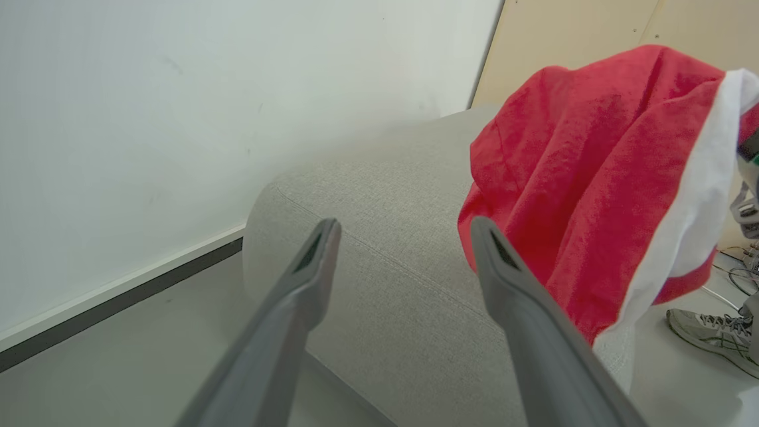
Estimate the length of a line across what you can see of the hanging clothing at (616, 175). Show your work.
Real size ≈ 15.7 cm
Edges: (509, 97), (715, 248)
Size in pixels = √((715 - 509)² + (248 - 97)²) = 255 px
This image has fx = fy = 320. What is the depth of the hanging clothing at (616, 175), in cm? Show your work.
Depth = focal length · real size / size in pixels = 320 · 15.7 / 255 = 19.7 cm
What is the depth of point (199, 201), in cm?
64.5
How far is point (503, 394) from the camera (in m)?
0.335
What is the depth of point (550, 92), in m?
0.227
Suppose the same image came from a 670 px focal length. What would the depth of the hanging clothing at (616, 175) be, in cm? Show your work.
Depth = focal length · real size / size in pixels = 670 · 15.7 / 255 = 41.3 cm
